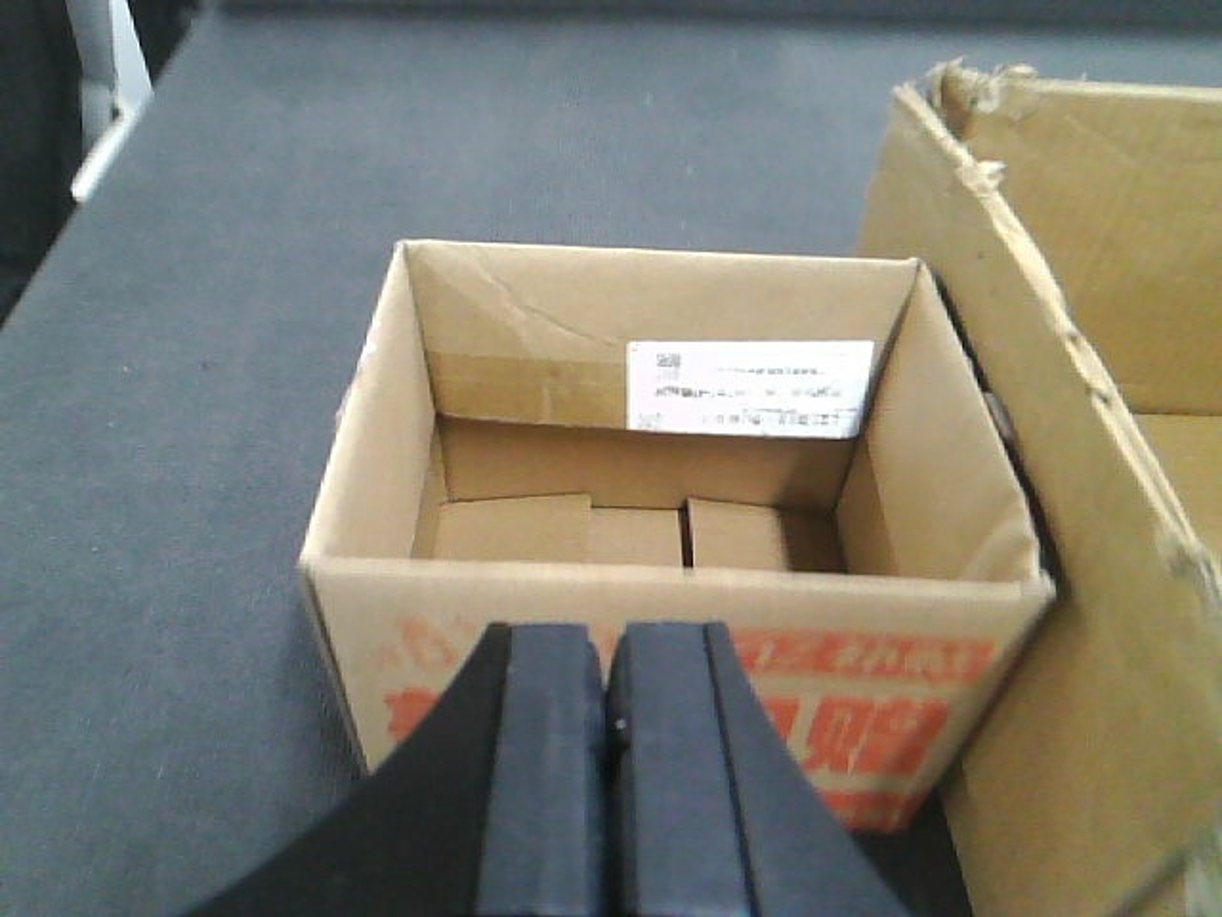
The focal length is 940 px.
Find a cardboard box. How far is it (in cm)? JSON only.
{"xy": [493, 491], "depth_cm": 39.3}
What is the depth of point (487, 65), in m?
0.792
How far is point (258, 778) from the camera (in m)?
0.342
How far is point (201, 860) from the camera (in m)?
0.320
